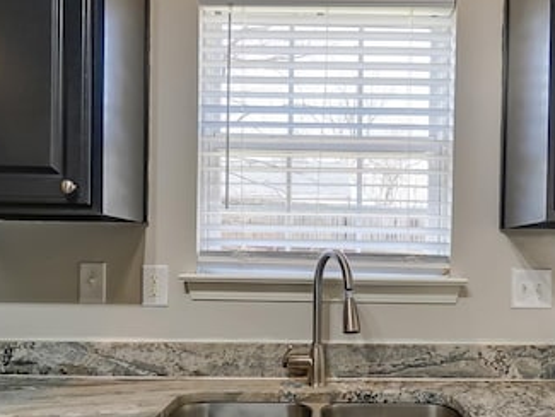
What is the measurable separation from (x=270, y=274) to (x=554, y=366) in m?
0.88

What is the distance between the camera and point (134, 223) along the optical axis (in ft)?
5.66

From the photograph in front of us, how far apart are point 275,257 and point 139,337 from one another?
0.47 meters

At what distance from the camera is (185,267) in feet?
5.70

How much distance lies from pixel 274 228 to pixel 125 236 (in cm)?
44

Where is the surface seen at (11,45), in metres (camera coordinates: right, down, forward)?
(-0.60, -0.36, 1.43)

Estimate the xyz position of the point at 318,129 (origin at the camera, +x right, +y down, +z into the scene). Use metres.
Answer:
(0.13, -0.23, 1.76)

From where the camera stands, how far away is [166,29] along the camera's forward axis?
180 centimetres

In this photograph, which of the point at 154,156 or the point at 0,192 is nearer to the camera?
the point at 0,192

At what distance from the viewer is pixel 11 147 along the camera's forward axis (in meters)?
1.41

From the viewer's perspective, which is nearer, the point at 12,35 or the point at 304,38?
the point at 12,35

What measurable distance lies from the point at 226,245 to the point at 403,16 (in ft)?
2.84

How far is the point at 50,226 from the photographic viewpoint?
5.81ft

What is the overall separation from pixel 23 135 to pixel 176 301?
1.99 ft

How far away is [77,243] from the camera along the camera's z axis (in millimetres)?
1763

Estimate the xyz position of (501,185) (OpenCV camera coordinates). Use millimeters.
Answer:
(665, -68, 1671)

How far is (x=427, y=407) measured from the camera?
1.50 m

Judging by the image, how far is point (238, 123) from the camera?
1.78 m

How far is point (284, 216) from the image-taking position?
1.74m

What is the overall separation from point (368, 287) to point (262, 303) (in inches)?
12.4
